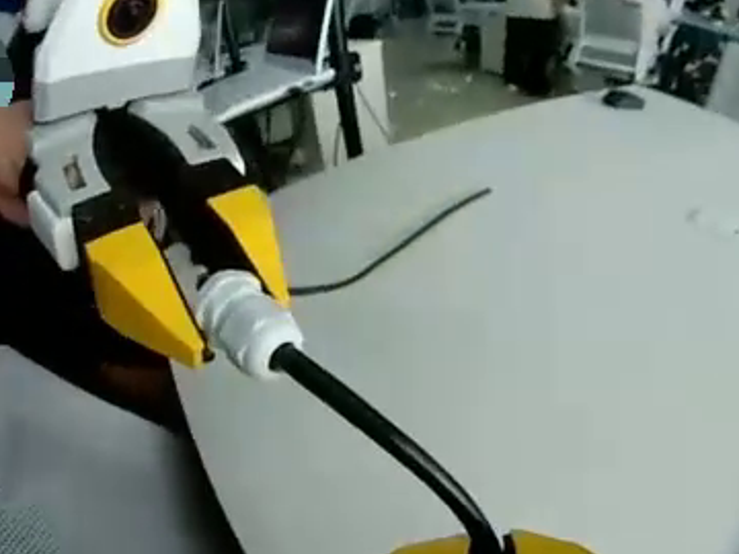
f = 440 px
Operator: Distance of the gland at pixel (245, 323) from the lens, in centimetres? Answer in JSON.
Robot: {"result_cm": 10.6}
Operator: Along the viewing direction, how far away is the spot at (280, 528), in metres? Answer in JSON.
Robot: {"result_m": 0.248}
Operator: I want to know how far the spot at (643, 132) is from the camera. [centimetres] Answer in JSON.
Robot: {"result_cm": 66.1}
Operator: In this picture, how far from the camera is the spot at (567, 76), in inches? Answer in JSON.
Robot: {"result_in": 114.8}
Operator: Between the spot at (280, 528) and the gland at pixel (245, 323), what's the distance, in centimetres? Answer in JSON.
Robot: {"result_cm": 20.9}
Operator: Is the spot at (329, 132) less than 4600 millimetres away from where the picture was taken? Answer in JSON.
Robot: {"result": true}
